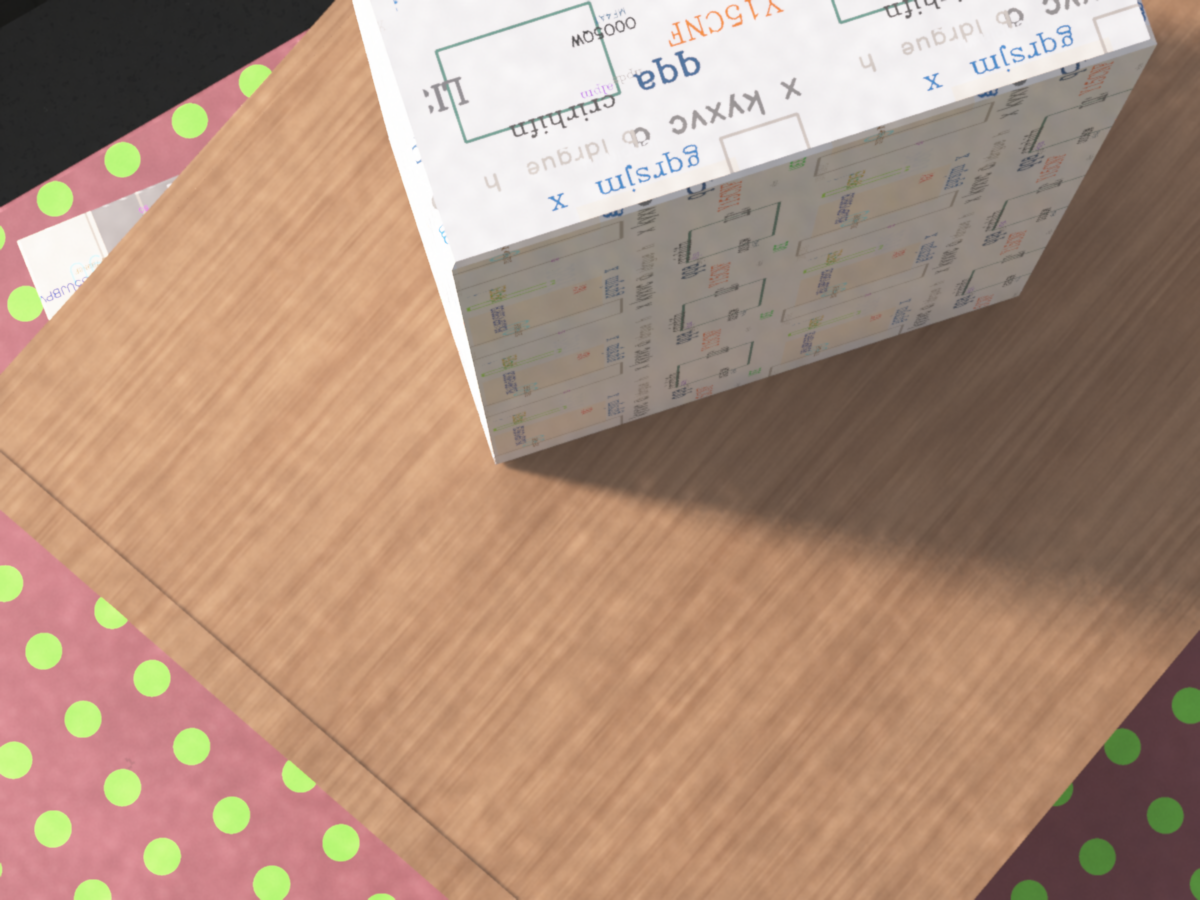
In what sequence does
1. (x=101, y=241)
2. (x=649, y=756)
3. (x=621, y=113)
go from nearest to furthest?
(x=621, y=113) < (x=649, y=756) < (x=101, y=241)

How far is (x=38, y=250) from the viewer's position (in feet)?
3.801

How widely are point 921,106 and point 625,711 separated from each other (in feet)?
0.620

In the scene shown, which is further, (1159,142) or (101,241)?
(101,241)

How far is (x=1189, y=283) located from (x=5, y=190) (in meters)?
1.424

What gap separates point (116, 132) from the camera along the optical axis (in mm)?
2009

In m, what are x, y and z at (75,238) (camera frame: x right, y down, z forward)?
(-0.169, -0.068, 1.159)

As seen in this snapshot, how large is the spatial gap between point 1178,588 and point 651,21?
20.5cm

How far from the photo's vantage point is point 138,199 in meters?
1.161

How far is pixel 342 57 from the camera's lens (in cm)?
66.1

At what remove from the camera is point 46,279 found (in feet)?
3.796

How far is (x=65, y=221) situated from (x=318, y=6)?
2.876ft

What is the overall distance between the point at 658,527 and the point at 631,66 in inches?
6.97

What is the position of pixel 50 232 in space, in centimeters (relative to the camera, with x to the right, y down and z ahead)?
(-17.7, -7.0, 115.9)

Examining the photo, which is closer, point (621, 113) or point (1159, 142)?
point (621, 113)

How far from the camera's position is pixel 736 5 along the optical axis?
19.05 inches

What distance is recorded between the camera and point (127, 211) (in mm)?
1160

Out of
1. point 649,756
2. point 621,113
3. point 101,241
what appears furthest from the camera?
point 101,241

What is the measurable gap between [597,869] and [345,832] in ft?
1.727

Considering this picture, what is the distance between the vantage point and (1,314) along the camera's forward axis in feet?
3.879

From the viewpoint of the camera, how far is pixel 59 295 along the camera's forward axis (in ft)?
3.793

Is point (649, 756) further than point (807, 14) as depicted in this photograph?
Yes

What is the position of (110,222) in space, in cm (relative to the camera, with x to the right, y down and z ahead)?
(-15.8, -7.3, 116.0)
